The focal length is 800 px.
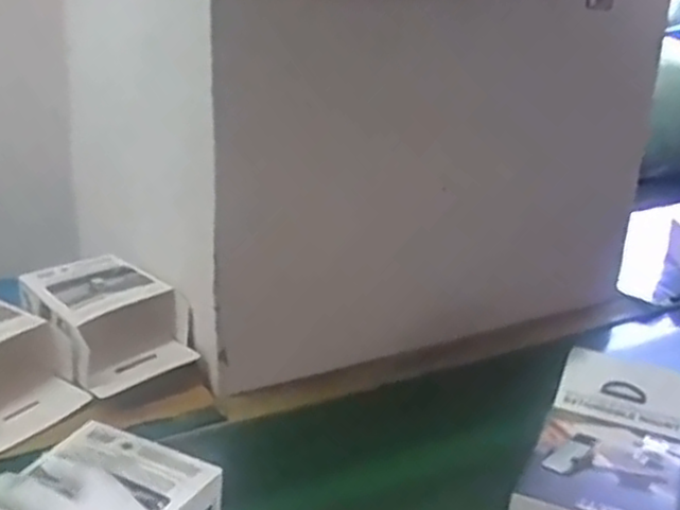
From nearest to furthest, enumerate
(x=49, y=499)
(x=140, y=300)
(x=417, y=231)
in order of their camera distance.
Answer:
(x=49, y=499)
(x=140, y=300)
(x=417, y=231)

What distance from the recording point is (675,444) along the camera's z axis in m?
0.798

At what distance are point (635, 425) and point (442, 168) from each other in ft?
1.539

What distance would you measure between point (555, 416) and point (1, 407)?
61.3 centimetres

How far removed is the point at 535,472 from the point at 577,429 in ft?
0.309

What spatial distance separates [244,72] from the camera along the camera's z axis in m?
0.953

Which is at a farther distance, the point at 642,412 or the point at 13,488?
the point at 642,412

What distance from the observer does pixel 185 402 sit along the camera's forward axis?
0.939 meters

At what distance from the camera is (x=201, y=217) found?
94.4cm

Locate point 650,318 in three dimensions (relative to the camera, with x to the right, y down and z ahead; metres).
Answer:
(0.496, 0.102, 1.279)

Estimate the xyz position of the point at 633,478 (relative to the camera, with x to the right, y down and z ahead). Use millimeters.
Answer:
(273, 208, 739)

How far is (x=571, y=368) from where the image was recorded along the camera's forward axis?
893 millimetres

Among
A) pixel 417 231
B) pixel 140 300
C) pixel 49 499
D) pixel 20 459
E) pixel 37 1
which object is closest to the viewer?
pixel 49 499

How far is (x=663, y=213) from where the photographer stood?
1914 mm

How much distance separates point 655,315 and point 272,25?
77.9 cm

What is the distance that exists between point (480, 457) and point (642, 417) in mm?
178

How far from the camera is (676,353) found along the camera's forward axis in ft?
4.011

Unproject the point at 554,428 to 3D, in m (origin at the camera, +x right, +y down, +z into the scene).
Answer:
(0.221, 0.180, 0.823)

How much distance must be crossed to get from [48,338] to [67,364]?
0.038m

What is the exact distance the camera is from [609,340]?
123.6 centimetres

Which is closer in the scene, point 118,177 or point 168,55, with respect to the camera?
point 168,55

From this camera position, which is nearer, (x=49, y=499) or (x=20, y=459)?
(x=49, y=499)

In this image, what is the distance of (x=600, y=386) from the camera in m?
0.869
